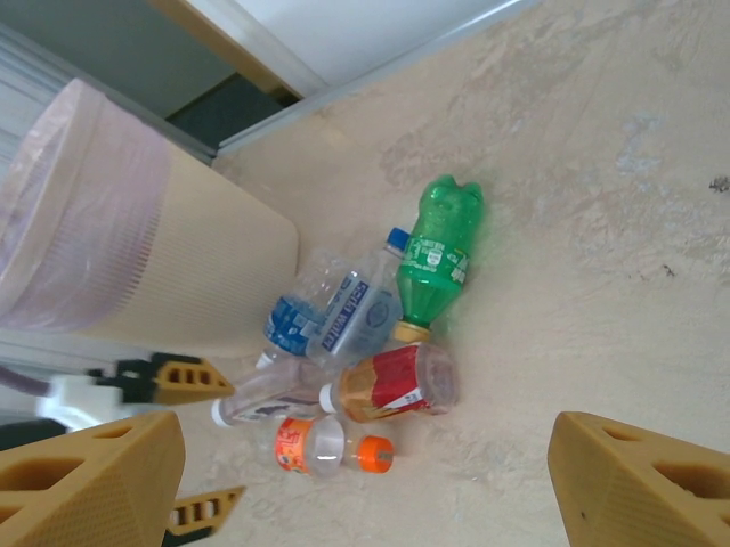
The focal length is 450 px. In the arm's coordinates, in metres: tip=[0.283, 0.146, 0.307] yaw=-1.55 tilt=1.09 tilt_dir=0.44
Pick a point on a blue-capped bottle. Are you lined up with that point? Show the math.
Blue-capped bottle: pixel (363, 312)
Spot straight below the gripper: (641, 478)
Offset right in the image ≈ -0.193 m
Offset up in the image ≈ 0.150 m
Image right, in the arm's axes = (cos(yaw), sin(yaw)) = (cos(-1.55), sin(-1.55)) = (0.021, -1.000)
Image up, in the arm's axes = (-sin(yaw), cos(yaw)) = (1.000, 0.021)
Move = offset right * image right + offset up * image up = -0.193 * (0.021, -1.000) + 0.150 * (1.000, 0.021) = (0.146, 0.196) m
Goal = tip + move = (0.283, 0.146) + (0.146, 0.196) = (0.429, 0.342) m
Length of the move = sqrt(0.146^2 + 0.196^2) = 0.244 m
Lined up (within 0.02 m)? 0.244 >= 0.02, so no
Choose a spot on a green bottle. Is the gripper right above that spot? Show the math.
Green bottle: pixel (431, 272)
Spot straight below the gripper: (641, 478)
Offset right in the image ≈ -0.114 m
Offset up in the image ≈ 0.166 m
Image right, in the arm's axes = (cos(yaw), sin(yaw)) = (cos(-1.55), sin(-1.55)) = (0.021, -1.000)
Image up, in the arm's axes = (-sin(yaw), cos(yaw)) = (1.000, 0.021)
Move = offset right * image right + offset up * image up = -0.114 * (0.021, -1.000) + 0.166 * (1.000, 0.021) = (0.164, 0.117) m
Goal = tip + move = (0.283, 0.146) + (0.164, 0.117) = (0.447, 0.263) m
Length of the move = sqrt(0.164^2 + 0.117^2) = 0.201 m
Lined up (within 0.02 m)? 0.201 >= 0.02, so no
